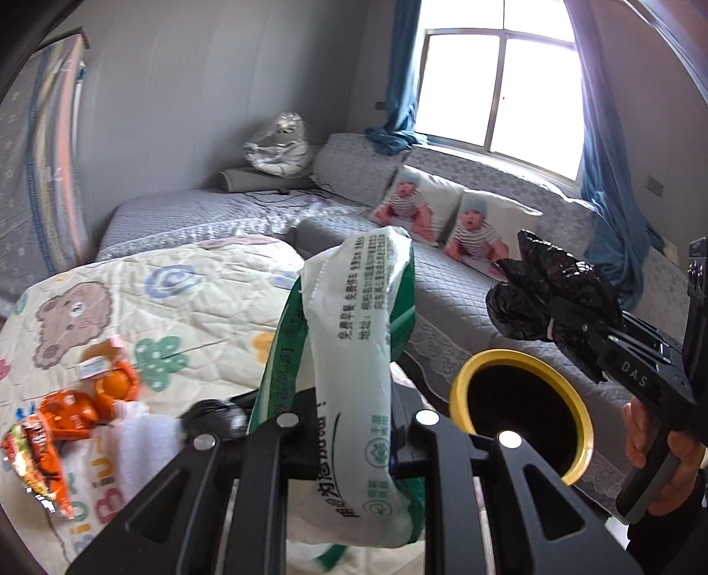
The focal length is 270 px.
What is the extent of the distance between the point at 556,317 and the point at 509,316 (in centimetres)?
4.1

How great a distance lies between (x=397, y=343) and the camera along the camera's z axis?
0.390 ft

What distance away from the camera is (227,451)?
67 millimetres

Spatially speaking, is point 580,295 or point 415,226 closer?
point 580,295

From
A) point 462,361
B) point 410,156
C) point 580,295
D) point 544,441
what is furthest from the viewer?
point 410,156

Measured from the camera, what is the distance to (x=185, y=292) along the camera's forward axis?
0.384 metres

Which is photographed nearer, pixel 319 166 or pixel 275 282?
pixel 275 282

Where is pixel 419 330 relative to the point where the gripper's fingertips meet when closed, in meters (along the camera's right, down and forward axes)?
(0.205, 0.058, 0.714)

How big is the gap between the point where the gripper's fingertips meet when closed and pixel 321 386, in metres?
0.056

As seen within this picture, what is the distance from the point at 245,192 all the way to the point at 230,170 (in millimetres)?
216

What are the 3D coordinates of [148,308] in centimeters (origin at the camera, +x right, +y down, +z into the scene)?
(-32.3, 1.2, 33.7)

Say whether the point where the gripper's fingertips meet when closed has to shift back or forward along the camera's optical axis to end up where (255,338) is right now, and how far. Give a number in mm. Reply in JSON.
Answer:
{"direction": "forward", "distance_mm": 195}

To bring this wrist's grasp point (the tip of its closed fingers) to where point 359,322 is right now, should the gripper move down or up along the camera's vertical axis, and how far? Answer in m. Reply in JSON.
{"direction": "up", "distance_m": 0.028}

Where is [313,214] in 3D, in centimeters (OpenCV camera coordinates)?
(-20.4, -43.2, 130.1)

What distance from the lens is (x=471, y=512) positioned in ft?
0.132

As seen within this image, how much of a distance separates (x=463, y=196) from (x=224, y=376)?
1.286 metres

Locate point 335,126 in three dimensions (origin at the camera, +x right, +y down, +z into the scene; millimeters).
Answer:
(-176, -1609, 2124)

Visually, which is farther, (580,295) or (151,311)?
(151,311)

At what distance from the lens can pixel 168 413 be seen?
216mm

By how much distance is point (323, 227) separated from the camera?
3.820 ft

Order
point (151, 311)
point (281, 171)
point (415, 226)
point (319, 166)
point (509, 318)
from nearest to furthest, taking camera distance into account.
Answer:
point (509, 318) < point (151, 311) < point (415, 226) < point (281, 171) < point (319, 166)

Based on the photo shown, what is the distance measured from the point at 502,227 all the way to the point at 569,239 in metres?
0.359

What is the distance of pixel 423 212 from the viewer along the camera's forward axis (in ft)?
4.017

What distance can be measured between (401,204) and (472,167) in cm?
47.3

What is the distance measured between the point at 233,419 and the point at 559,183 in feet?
5.785

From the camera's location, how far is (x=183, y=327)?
32.2cm

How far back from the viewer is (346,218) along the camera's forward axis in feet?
4.301
